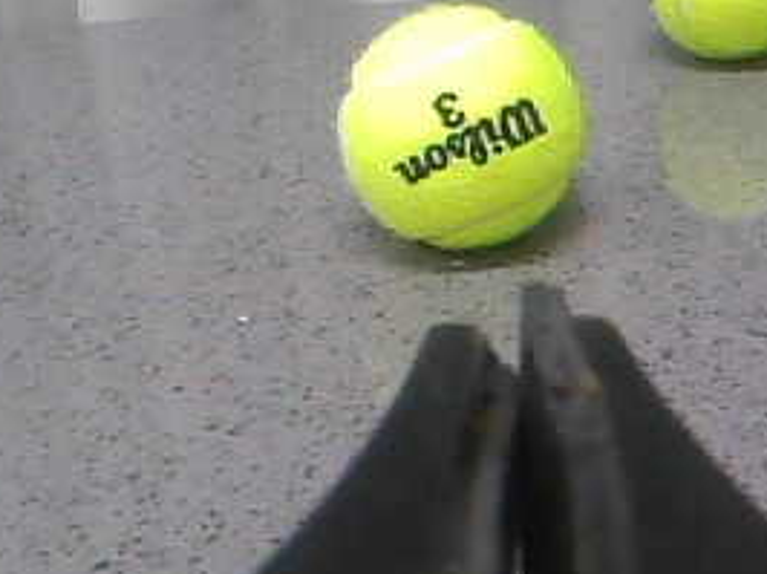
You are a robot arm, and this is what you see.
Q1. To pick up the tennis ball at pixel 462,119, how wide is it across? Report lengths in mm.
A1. Roughly 63 mm.

